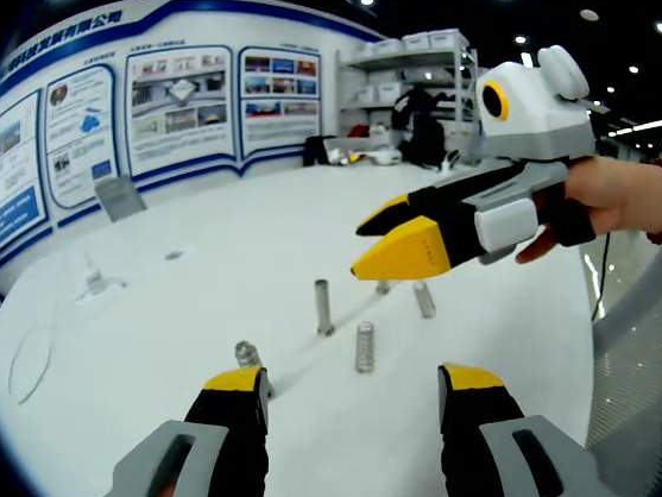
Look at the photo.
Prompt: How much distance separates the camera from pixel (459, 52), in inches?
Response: 56.9 inches.

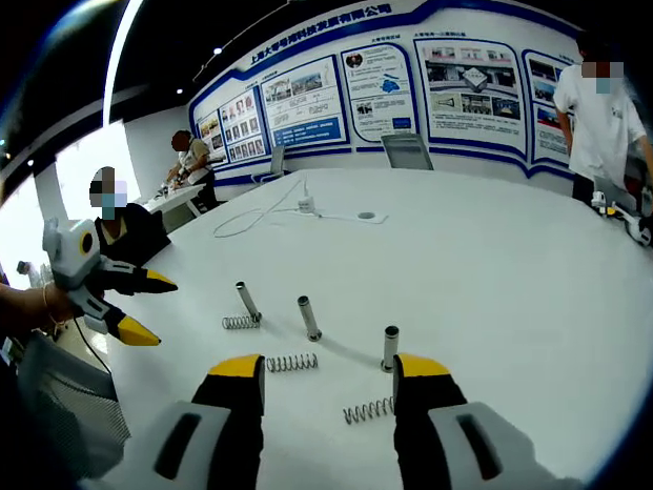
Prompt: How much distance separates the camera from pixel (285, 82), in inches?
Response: 84.7 inches.

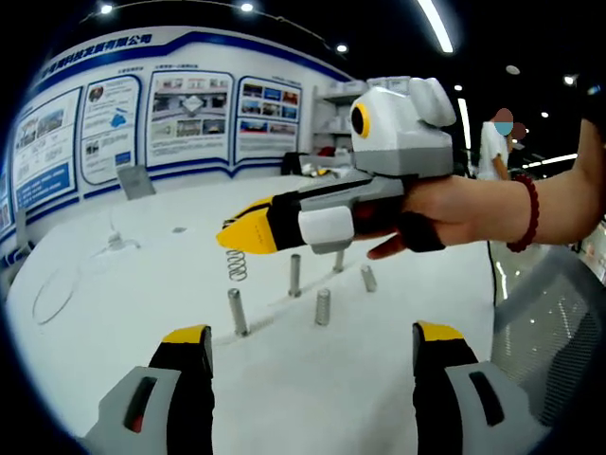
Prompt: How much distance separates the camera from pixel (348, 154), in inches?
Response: 95.3 inches.

